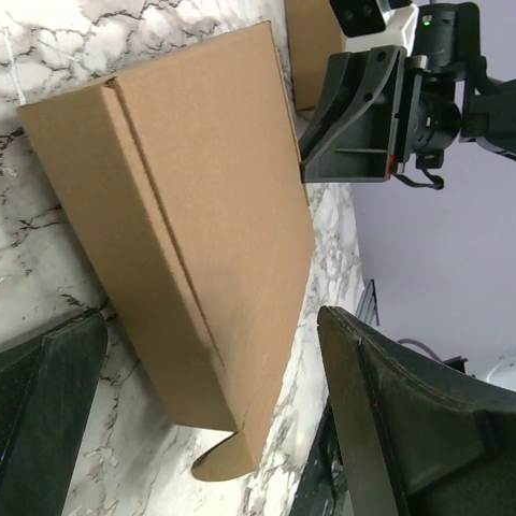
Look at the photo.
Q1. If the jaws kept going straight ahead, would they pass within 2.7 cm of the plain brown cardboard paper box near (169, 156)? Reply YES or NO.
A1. NO

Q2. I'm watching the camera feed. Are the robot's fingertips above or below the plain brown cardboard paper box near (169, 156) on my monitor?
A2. Below.

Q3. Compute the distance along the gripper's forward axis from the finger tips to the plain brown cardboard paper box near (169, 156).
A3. 2.9 cm forward.

